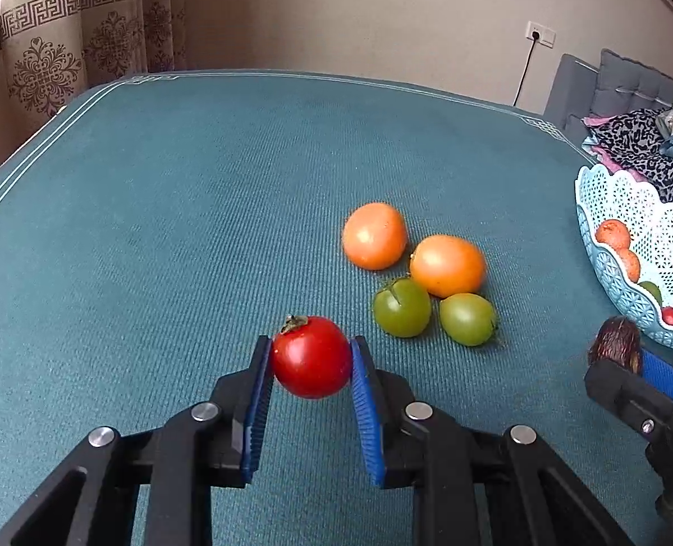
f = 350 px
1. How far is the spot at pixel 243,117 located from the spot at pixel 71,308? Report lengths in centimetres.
25.1 cm
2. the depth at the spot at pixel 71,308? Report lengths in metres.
0.151 m
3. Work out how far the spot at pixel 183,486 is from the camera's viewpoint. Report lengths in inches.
2.1 in
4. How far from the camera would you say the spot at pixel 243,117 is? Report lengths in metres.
0.317 m
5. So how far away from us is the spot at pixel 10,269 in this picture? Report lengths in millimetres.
154 mm
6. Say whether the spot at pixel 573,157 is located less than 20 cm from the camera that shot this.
No
